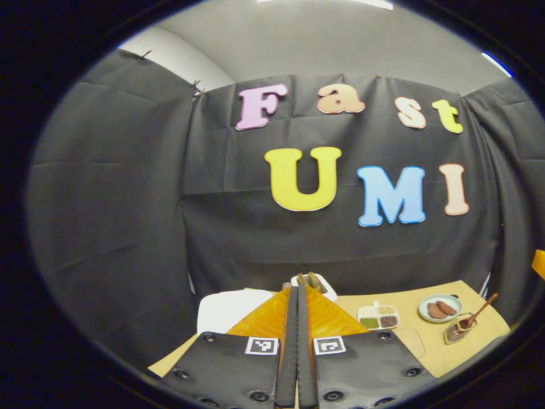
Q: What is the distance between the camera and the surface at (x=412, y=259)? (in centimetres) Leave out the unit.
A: 70.4
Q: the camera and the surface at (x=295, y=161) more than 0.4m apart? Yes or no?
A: Yes
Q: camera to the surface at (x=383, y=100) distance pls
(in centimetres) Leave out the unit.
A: 72.6
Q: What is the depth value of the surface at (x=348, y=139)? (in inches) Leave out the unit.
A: 31.0
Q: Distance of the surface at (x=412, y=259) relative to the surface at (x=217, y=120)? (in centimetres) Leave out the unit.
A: 145.2
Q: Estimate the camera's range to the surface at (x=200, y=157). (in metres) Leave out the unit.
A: 0.987
